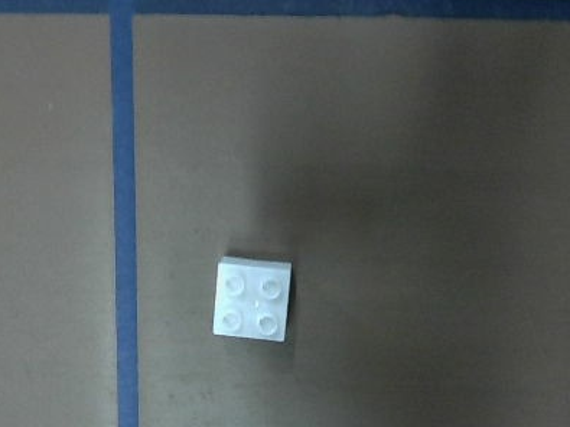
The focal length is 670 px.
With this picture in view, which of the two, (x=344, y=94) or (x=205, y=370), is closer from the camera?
(x=344, y=94)

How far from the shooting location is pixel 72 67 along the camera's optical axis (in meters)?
0.255

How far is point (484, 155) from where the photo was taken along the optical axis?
253 millimetres

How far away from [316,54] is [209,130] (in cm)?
4.9

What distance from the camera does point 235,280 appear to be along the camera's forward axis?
259mm

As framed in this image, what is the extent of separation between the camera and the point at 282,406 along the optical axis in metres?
0.274

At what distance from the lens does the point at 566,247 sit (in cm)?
25.6

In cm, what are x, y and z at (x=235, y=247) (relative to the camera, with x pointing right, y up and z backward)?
(-1.9, -1.3, -26.2)

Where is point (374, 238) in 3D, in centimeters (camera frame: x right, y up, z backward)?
(3.5, -1.0, -26.0)

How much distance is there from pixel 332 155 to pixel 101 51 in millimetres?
95

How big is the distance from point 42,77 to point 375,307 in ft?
0.516

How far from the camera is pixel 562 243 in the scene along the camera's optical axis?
0.256 metres

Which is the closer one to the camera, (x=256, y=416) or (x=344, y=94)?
(x=344, y=94)

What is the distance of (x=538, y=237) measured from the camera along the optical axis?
25.7cm

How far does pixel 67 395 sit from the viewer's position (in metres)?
0.276

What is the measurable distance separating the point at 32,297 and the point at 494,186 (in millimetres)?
188

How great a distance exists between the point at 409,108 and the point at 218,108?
0.235ft

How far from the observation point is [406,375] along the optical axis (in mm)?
270

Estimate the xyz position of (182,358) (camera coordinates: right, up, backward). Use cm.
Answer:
(-4.2, -6.0, -27.2)

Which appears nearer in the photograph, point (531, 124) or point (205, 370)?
point (531, 124)

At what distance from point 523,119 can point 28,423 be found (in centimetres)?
23.5
